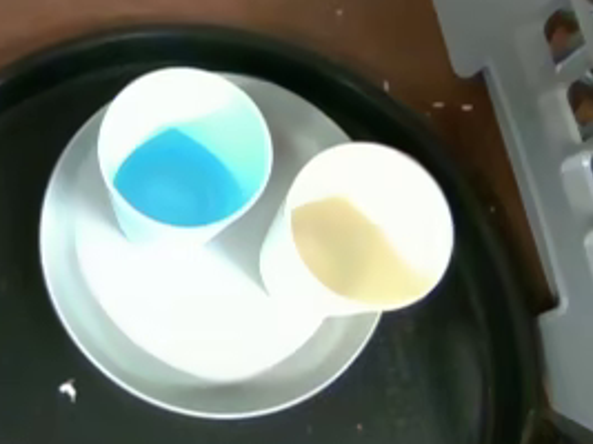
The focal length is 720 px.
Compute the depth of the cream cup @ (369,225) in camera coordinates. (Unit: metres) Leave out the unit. 0.388
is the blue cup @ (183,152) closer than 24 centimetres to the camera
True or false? false
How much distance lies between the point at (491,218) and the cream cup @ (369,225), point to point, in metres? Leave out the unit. 0.082
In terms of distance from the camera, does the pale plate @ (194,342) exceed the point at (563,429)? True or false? true
